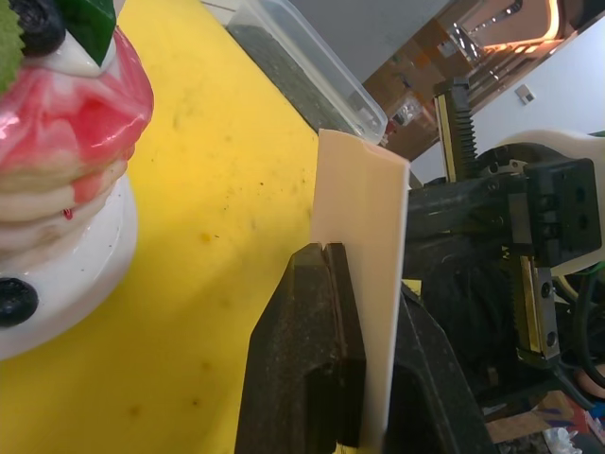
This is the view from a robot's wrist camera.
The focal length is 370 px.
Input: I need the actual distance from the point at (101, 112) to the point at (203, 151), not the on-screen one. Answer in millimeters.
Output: about 126 millimetres
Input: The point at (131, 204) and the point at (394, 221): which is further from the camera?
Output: the point at (131, 204)
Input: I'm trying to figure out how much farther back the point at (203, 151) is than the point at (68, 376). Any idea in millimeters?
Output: about 109 millimetres
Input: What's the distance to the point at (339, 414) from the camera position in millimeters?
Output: about 61 millimetres
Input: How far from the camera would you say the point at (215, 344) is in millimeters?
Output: about 150 millimetres
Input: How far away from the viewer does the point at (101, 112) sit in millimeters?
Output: about 93 millimetres
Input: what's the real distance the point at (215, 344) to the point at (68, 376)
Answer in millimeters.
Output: about 53 millimetres
